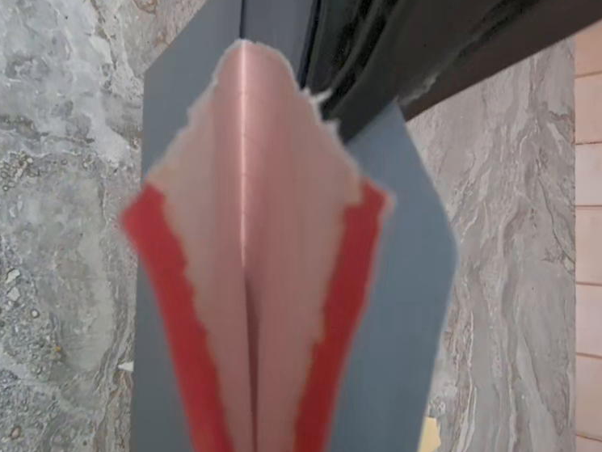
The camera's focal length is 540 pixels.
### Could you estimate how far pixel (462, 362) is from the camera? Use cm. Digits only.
44.4

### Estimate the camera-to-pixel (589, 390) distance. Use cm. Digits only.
60.0

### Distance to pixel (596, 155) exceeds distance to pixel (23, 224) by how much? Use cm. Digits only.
38.4

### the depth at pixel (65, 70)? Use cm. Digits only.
23.5

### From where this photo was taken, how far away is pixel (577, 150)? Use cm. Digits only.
62.0

